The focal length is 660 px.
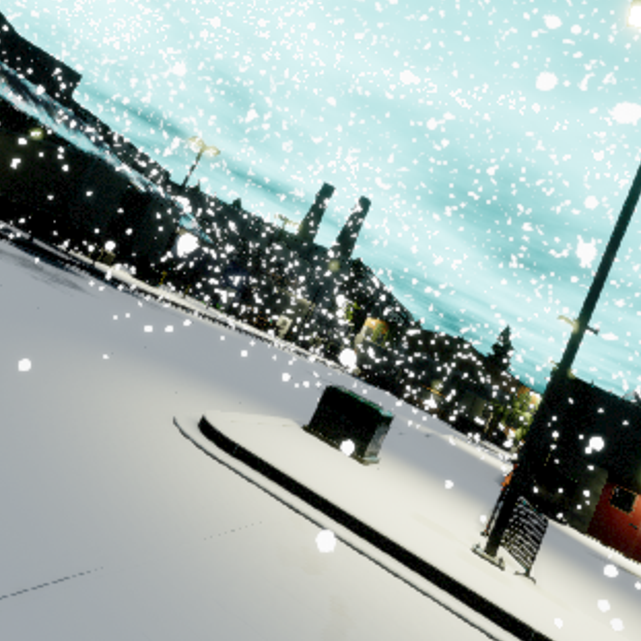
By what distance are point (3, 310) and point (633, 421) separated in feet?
75.2

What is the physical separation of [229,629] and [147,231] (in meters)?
27.0

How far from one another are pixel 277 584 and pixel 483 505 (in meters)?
12.3

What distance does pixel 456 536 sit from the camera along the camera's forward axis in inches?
462

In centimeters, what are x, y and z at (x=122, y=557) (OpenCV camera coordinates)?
(-151, 172, 531)

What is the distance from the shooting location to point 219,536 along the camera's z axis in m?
6.86

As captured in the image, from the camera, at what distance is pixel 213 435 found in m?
10.2

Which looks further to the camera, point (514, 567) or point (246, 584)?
point (514, 567)

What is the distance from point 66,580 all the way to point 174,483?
3.05m

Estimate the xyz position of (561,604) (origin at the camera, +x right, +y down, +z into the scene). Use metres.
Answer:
(3.45, 3.97, 10.81)

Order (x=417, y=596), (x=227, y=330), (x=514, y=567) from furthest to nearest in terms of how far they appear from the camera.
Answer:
1. (x=227, y=330)
2. (x=514, y=567)
3. (x=417, y=596)

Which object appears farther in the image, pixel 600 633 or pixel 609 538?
pixel 609 538

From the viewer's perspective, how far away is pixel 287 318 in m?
73.5

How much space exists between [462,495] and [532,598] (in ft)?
24.8

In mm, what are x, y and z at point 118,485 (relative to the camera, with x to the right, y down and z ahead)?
(-1984, 1535, 6708)

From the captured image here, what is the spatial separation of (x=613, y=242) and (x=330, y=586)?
24.6ft

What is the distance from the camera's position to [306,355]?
62.8 metres

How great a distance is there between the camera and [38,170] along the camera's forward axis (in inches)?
1010

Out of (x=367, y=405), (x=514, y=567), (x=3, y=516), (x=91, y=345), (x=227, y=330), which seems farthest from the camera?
(x=227, y=330)

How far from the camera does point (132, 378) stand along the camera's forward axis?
12.1 meters

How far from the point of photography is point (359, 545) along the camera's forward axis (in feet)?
29.3

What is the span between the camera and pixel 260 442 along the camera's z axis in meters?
10.9
